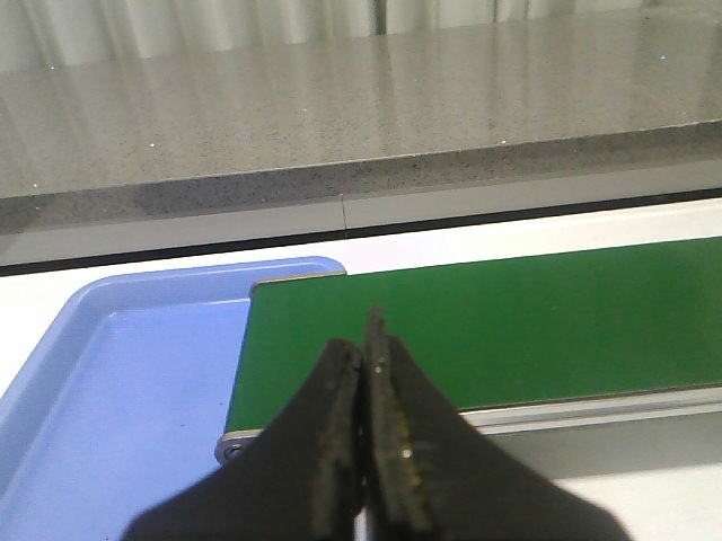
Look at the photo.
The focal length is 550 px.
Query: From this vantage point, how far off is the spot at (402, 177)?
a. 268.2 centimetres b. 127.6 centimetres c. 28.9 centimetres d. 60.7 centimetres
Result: d.
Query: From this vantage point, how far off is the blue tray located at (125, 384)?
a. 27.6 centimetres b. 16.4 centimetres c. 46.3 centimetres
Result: c.
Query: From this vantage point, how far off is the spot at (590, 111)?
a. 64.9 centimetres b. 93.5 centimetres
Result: a.
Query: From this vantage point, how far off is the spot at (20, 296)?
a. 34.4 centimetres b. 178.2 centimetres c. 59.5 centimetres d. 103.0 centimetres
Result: c.
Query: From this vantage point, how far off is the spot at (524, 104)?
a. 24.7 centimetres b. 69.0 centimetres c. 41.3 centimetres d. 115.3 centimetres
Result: b.
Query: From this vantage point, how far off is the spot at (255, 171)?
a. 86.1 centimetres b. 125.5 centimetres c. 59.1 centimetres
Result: c.
